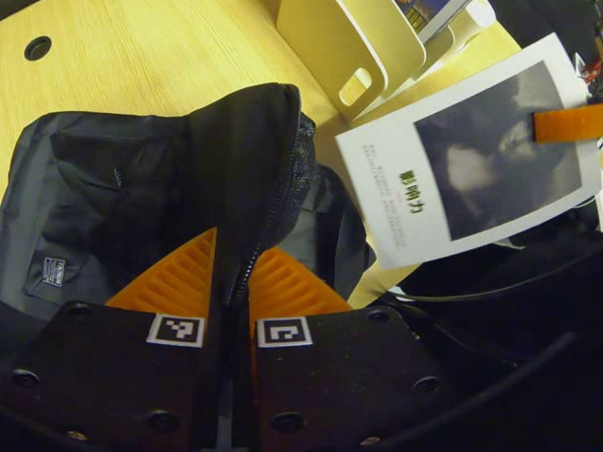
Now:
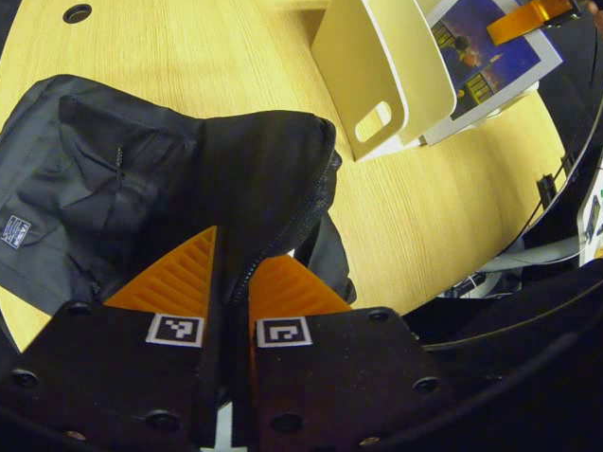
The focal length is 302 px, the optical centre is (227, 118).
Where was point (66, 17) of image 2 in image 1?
[28, 54]
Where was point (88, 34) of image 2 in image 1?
[56, 66]
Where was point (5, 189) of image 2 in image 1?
[30, 235]
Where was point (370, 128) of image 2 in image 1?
[354, 92]
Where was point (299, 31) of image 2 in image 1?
[260, 12]
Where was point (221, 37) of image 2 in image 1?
[186, 36]
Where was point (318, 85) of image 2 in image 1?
[293, 62]
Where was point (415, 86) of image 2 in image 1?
[386, 48]
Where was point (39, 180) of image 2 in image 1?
[57, 219]
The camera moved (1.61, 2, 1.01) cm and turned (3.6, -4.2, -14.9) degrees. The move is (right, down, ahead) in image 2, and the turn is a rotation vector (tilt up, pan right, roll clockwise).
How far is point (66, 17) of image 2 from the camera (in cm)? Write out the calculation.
Same point in image 1: (28, 54)
Lens distortion: too large to triangulate
Estimated depth ~ 49.0 cm
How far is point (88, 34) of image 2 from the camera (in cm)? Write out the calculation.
Same point in image 1: (56, 66)
Lens distortion: too large to triangulate
Estimated depth ~ 47.1 cm
